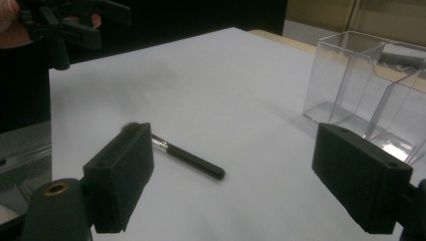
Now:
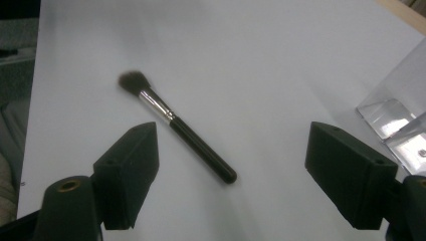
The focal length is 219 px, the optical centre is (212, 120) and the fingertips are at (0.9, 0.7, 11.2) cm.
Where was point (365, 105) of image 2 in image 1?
[307, 110]
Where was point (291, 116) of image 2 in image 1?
[257, 127]
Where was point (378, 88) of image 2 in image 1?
[308, 95]
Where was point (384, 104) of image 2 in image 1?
[322, 107]
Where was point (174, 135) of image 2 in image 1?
[171, 159]
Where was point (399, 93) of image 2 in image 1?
[328, 96]
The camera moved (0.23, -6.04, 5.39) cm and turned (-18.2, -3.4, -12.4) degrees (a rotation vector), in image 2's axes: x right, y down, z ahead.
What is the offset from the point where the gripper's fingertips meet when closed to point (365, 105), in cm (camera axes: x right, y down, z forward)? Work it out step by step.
Match in image 1: (307, 110)
Lens distortion: small
Without the rotation = (307, 110) rotated by (18.2, 3.4, 12.4) degrees = (336, 61)
Disparity in y = 61 - 105 = -44 px
Pixels from centre = 61 - 120 = -59 px
Depth = (focal length * move down - pixels from centre * move ahead) / disparity = (219 * (-6.04) - (-59) * 5.39) / (-44) = (-1322.76 - (-318.01)) / (-44) = -1004.75 / (-44) = 22.8 cm
Right of the camera ~ 16.1 cm
Down from the camera ~ -1.5 cm
From the fingertips = (right, down, depth) - fingertips = (16.1, -1.5, 22.8) - (0.9, 0.7, 11.2) = (15.2, -2.2, 11.6) cm
Between the fingers? no
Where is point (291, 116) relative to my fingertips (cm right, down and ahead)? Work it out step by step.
Match in image 1: (257, 127)
Lens distortion: small
Without the rotation = (257, 127) rotated by (18.2, 3.4, 12.4) degrees = (278, 68)
Disparity in y = 68 - 116 = -48 px
Pixels from centre = 68 - 120 = -52 px
Depth = (focal length * move down - pixels from centre * move ahead) / disparity = (219 * (-6.04) - (-52) * 5.39) / (-48) = (-1322.76 - (-280.28)) / (-48) = -1042.48 / (-48) = 21.7 cm
Right of the camera = (x - centre x) * depth / focal length = (291 - 212) * 21.7 / 219 = 7.8 cm
Down from the camera = (y - centre y) * depth / focal length = (116 - 120) * 21.7 / 219 = -0.4 cm
From the fingertips = (right, down, depth) - fingertips = (7.8, -0.4, 21.7) - (0.9, 0.7, 11.2) = (6.9, -1.1, 10.5) cm
Between the fingers? no
